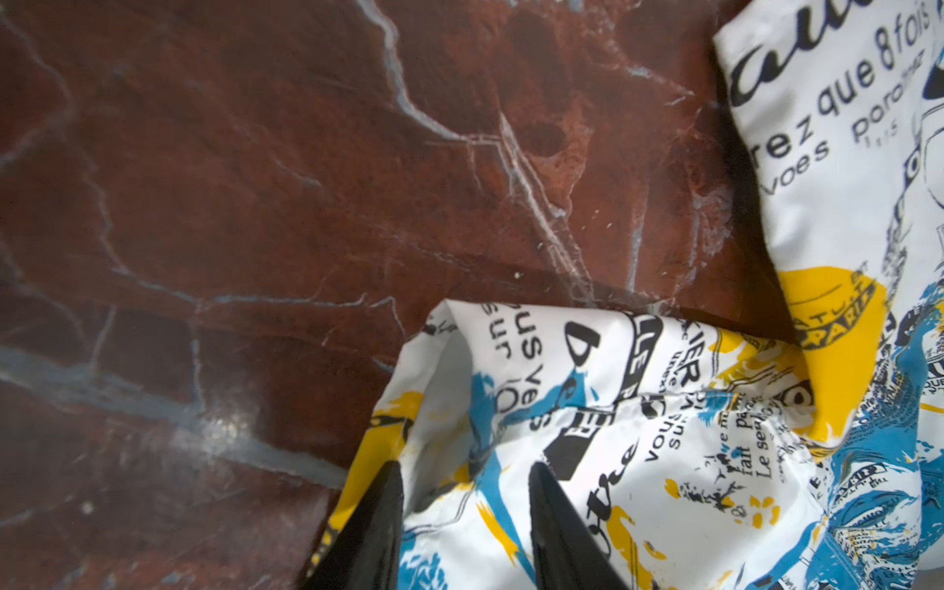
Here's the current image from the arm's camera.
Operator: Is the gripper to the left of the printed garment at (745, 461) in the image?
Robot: yep
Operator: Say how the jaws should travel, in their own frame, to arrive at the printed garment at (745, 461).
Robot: right by 11.4 cm, then down by 3.0 cm, then forward by 2.9 cm
